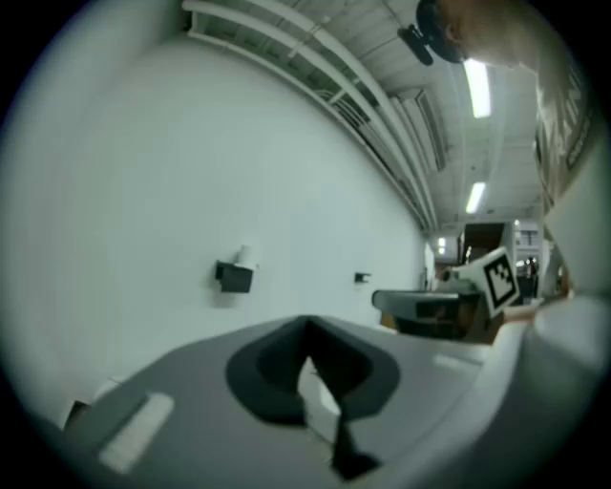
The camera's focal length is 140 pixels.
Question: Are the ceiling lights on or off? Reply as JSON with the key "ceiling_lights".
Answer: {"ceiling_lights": "on"}

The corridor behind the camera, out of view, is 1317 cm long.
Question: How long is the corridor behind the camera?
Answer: 1317 cm

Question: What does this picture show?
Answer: A fisheye view of an indoor room with a large pale wall, overhead pipes and ceiling lights, dark gripper jaws in the foreground, and part of a person at the upper right.

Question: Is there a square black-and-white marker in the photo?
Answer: Yes, on the right.

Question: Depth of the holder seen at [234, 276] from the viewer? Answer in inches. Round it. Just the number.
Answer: 22

